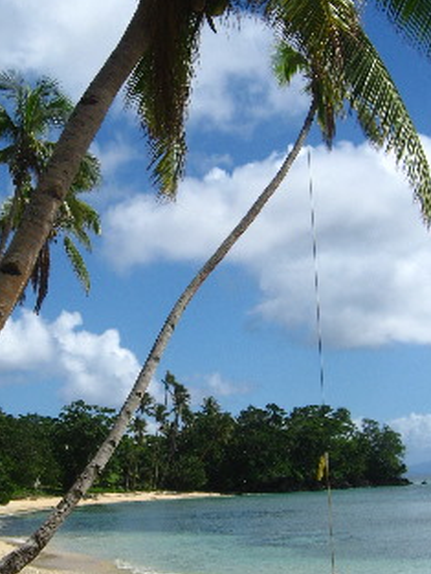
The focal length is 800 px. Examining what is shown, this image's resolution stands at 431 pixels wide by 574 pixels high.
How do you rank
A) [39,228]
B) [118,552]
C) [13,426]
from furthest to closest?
[13,426] → [118,552] → [39,228]

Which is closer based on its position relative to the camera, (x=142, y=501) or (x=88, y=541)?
(x=88, y=541)

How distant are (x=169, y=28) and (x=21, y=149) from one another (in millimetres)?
12367

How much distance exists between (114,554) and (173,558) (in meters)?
2.31

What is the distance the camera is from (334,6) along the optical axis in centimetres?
790

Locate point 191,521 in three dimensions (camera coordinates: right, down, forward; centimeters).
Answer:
(-141, 1374, 4601)

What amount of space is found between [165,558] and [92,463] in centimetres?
1942

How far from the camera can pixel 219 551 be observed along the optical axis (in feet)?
91.2

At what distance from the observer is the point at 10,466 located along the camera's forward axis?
6452 cm

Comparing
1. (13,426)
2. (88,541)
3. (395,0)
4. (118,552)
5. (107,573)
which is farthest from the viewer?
(13,426)

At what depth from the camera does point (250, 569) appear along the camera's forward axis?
22.3m

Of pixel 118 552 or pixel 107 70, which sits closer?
pixel 107 70

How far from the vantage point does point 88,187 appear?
807 inches

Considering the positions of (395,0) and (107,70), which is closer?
(107,70)

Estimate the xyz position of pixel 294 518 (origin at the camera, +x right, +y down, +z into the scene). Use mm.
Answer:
(4831, 14316, 49226)

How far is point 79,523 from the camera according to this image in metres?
45.4

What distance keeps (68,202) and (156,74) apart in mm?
12533

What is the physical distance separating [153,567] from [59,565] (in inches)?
106

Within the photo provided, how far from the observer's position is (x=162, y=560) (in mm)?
24798

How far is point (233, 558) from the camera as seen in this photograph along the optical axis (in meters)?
25.3

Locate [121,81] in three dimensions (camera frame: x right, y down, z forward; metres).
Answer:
(-0.81, -1.76, 6.89)

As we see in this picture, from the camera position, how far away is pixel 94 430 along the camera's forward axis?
7184 cm

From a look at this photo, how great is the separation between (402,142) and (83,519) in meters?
44.1
